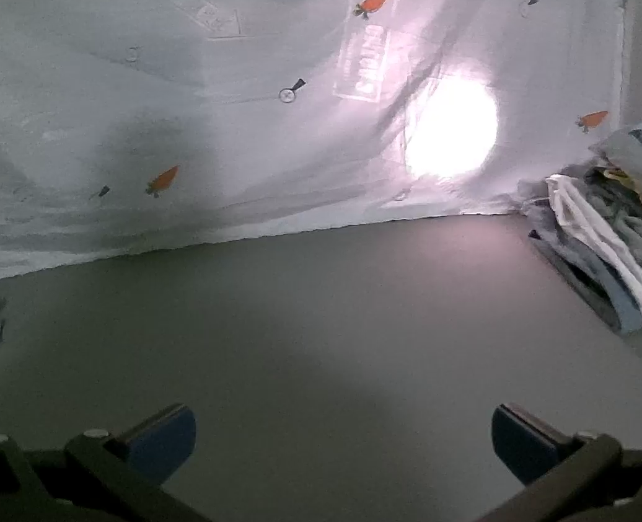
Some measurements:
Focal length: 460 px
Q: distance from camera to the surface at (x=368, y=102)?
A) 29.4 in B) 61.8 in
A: A
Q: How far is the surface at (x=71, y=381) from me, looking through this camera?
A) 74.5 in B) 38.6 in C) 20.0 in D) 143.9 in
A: C
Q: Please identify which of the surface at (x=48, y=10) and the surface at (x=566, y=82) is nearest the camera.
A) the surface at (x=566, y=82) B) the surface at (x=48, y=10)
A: B
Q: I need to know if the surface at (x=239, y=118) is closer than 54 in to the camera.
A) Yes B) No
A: A
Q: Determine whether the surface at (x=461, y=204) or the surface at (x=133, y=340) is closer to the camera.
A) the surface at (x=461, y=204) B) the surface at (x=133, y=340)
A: B
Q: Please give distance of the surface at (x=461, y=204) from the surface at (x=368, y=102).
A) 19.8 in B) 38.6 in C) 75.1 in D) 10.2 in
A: D
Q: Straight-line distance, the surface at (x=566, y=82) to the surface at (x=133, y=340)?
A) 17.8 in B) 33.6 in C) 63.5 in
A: B
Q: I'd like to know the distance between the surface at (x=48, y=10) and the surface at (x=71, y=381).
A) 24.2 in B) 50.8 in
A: A
